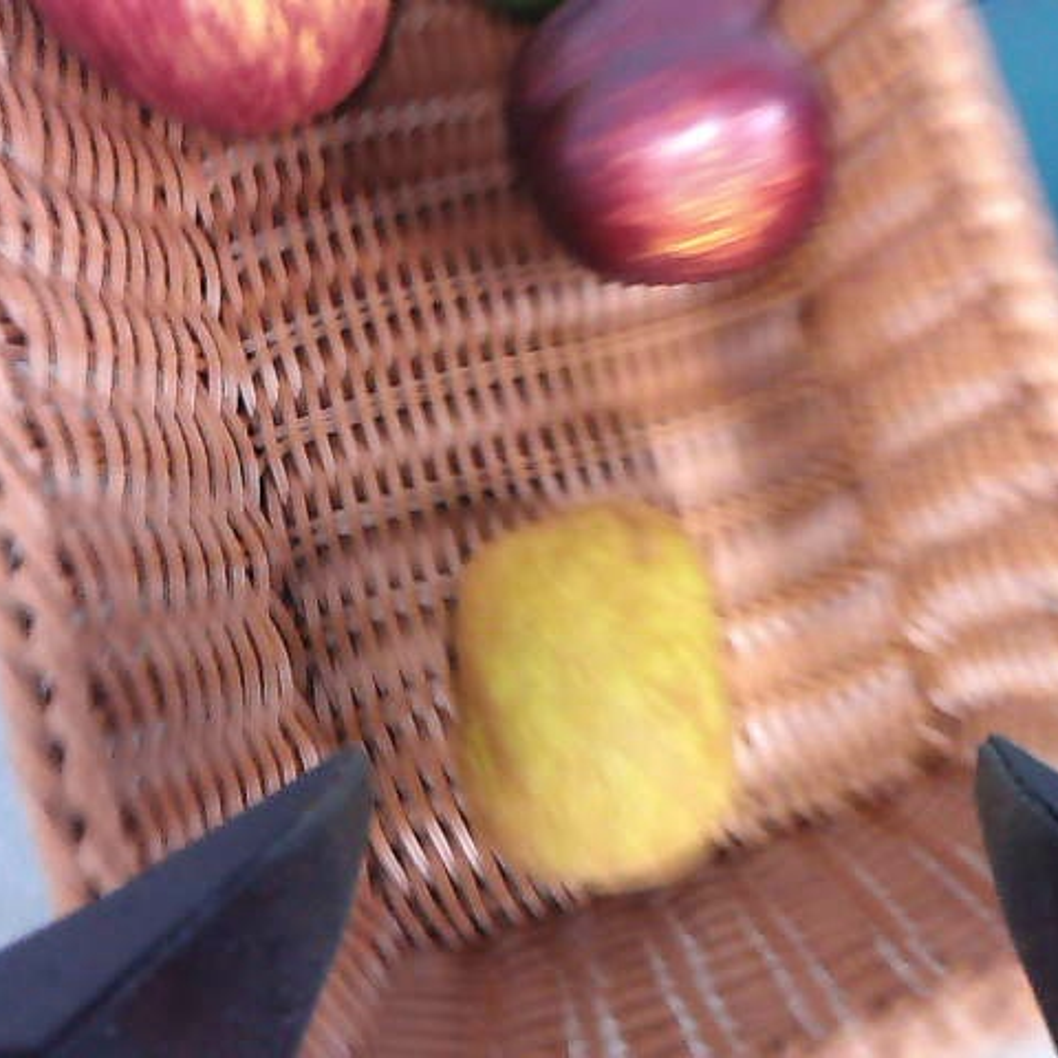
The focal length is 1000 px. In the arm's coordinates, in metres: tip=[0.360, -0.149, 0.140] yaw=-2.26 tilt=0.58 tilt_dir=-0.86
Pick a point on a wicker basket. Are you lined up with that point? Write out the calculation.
Wicker basket: at (272, 373)
Where the gripper would land: (650, 764)
Gap right in the picture: about -0.081 m
Gap up in the picture: about 0.085 m
Picture right, in the arm's axes = (cos(yaw), sin(yaw)) = (cos(-2.26), sin(-2.26)) = (-0.636, -0.772)
Picture up, in the arm's axes = (-sin(yaw), cos(yaw)) = (0.772, -0.636)
Move = gap right * picture right + gap up * picture up = -0.081 * (-0.636, -0.772) + 0.085 * (0.772, -0.636) = (0.117, 0.008) m
Target = tip + move = (0.360, -0.149) + (0.117, 0.008) = (0.477, -0.141) m
Distance to move = sqrt(0.117^2 + 0.008^2) = 0.117 m
Lined up (within 0.02 m)? 0.117 >= 0.02, so no
